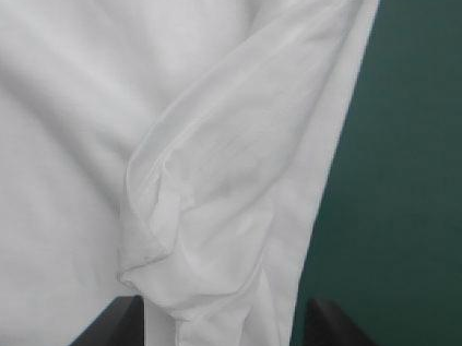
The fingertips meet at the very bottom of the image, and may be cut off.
**Question:** Please report the left/right offset of the white T-shirt near (98, 130) from the gripper.
**Answer:** The left-right offset of the white T-shirt near (98, 130) with respect to the end effector is 0.057 meters left.

**Question:** how much further forward from fingertips to the white T-shirt near (98, 130)
**Answer:** Along the gripper's pointing direction, the white T-shirt near (98, 130) lies ahead of the fingertips by 0.145 meters.

